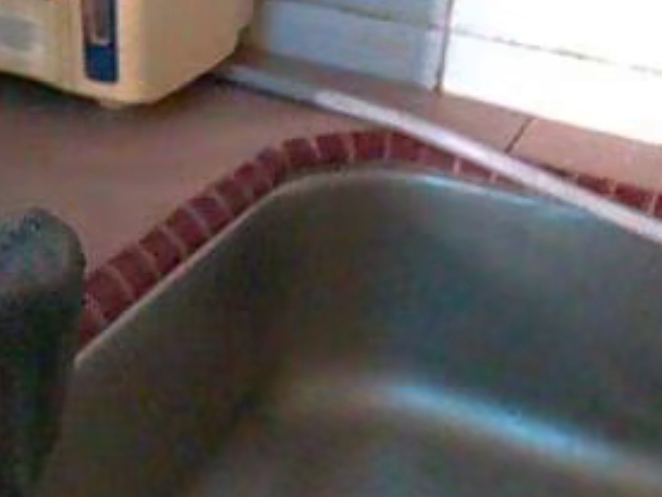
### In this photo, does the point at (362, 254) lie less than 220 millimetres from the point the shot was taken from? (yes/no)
No.

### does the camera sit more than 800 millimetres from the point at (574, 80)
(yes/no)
No.

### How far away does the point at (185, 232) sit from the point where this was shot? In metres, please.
0.394 metres.

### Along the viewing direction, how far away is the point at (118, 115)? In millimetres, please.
474 millimetres.

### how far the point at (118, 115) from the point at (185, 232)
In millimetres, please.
111 millimetres.

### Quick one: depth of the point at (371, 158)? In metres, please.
0.478 metres.

